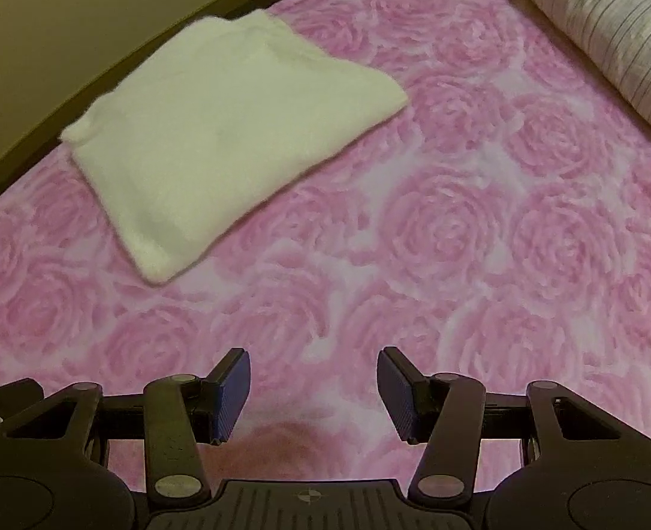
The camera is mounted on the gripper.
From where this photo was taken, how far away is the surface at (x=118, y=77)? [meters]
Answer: 1.297
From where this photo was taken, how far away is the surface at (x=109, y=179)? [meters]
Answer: 0.427
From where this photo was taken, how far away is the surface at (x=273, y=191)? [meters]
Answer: 0.439
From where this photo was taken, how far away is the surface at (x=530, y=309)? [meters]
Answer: 0.397
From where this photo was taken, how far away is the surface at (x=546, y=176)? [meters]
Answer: 0.448
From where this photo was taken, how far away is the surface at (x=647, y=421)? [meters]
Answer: 0.332
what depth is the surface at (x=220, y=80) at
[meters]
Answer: 0.459
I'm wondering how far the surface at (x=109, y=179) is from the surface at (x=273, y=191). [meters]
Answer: 0.174
